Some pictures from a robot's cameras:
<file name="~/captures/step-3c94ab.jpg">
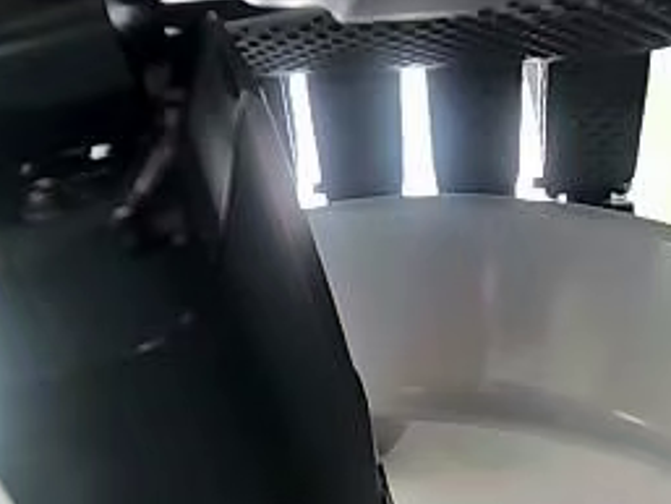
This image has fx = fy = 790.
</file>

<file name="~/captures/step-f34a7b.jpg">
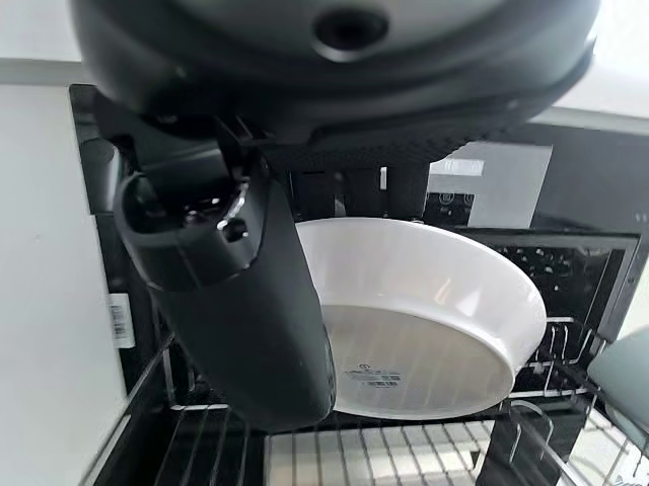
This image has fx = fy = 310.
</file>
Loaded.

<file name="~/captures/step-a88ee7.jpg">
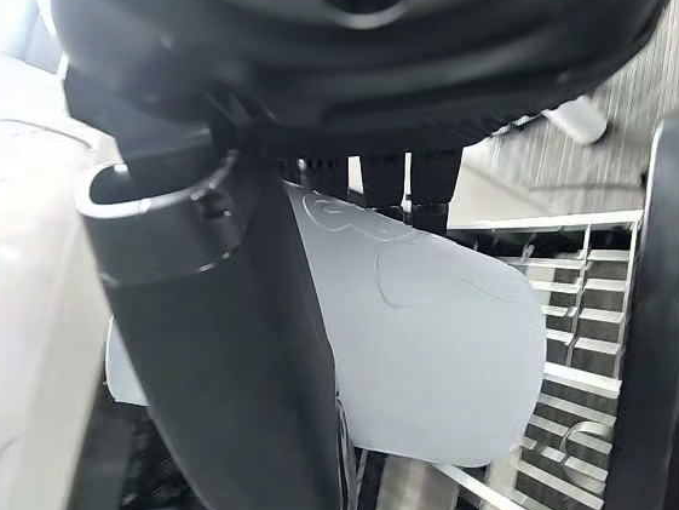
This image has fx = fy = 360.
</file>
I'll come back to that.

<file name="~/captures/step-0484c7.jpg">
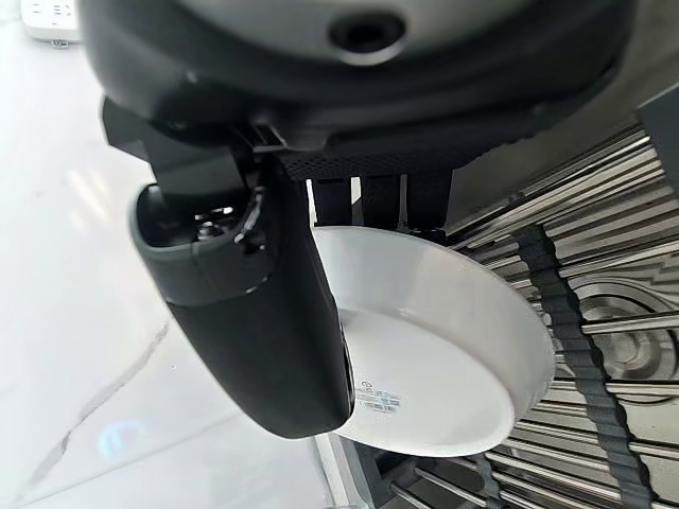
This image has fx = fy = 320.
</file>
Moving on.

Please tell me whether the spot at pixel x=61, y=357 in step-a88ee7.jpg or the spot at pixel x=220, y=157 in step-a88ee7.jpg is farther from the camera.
The spot at pixel x=61, y=357 in step-a88ee7.jpg
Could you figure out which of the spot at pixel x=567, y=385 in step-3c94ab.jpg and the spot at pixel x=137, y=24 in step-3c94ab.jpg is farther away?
The spot at pixel x=567, y=385 in step-3c94ab.jpg
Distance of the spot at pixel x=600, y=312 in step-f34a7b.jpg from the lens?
34.6 cm
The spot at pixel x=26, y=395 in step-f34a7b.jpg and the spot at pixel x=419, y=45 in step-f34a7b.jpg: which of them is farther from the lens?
The spot at pixel x=26, y=395 in step-f34a7b.jpg
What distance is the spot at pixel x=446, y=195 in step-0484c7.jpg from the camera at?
12.6 cm
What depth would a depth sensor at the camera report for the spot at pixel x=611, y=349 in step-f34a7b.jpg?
23.4 cm
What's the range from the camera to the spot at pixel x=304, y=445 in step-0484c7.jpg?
43.9 cm
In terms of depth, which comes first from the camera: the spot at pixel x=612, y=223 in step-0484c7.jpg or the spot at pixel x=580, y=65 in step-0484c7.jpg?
The spot at pixel x=580, y=65 in step-0484c7.jpg
